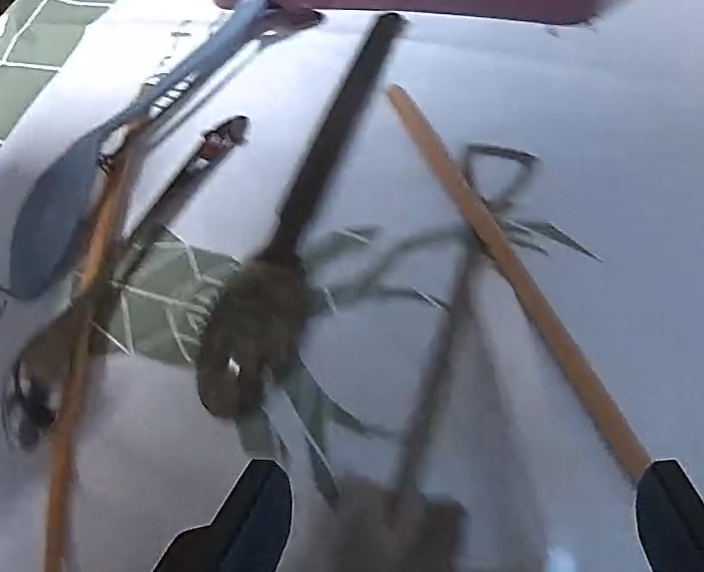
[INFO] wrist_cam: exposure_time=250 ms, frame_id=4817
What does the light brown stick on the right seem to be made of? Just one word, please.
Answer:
Wood
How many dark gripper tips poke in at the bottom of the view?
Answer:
Two
Any idea how far the point near (317,179) is from the point near (383,570) (m)? Answer in JSON.
Answer:
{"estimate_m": 0.122}
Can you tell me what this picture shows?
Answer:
It's a blurry view from above of several long-handled utensils and sticks scattered on a pale cloth with a green leafy pattern, with two dark gripper tips at the bottom edge.
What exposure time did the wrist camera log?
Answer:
250 ms
